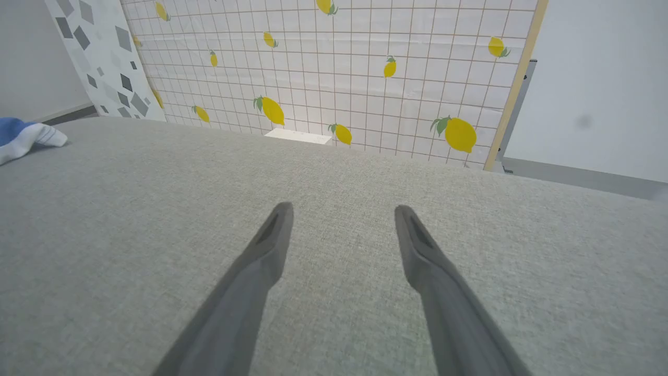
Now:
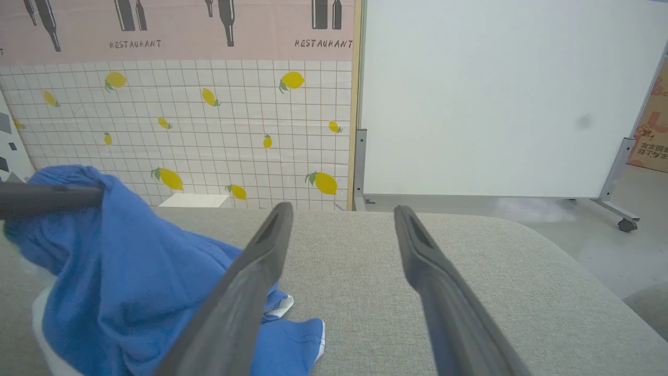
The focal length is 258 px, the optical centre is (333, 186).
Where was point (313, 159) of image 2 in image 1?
[451, 97]
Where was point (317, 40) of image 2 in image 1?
out of view
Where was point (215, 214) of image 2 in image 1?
[330, 152]
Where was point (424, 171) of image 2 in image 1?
[615, 136]
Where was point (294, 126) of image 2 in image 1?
[433, 46]
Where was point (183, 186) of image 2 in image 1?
[284, 121]
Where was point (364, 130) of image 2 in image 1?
[533, 62]
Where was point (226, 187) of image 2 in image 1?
[330, 126]
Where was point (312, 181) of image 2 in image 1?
[440, 130]
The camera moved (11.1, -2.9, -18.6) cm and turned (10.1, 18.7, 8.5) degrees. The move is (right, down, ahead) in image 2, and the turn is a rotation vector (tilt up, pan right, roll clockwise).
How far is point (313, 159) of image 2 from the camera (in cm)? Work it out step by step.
Match in image 1: (451, 97)
Lens distortion: small
Without the rotation = (451, 97) rotated by (-10.1, -18.7, -8.5) degrees = (348, 142)
Disparity in x = 348 - 313 = 35 px
Pixels from centre = 348 - 333 = 15 px
Depth = (focal length * move right - pixels from centre * move ahead) / disparity = (258 * 11.1 - 15 * (-18.6)) / 35 = (2863.8 - (-279)) / 35 = 3142.8 / 35 = 89.8 cm
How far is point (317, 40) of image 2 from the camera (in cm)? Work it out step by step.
Match in image 1: out of view, so can't triangulate
Estimated depth: about 76.4 cm
